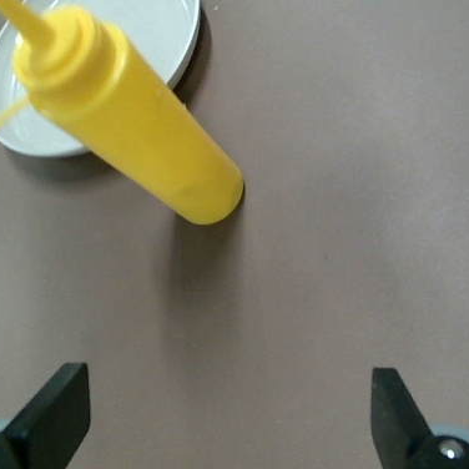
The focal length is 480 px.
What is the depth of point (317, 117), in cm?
30.2
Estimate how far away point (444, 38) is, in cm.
29.4
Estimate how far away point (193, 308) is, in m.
0.28
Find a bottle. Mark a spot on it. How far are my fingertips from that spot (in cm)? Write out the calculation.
Where the fingertips would meet: pixel (234, 377), depth ~ 16.4 cm
Bottle: pixel (86, 80), depth ~ 17.8 cm
Forward = object depth - fingertip depth = 17.8 - 16.4 = 1.4 cm
Right of the fingertips ~ -5.6 cm
Down from the fingertips ~ -10.5 cm
Straight-line distance = sqrt(forward**2 + right**2 + down**2) = sqrt(1.4**2 + (-5.6)**2 + (-10.5)**2) = 12.0 cm
